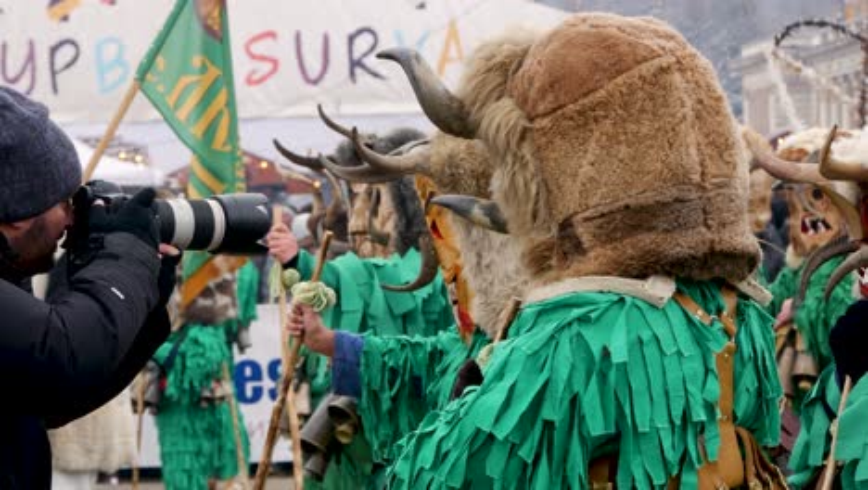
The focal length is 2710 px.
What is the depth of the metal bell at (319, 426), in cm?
1044.4
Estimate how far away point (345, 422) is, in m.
10.248
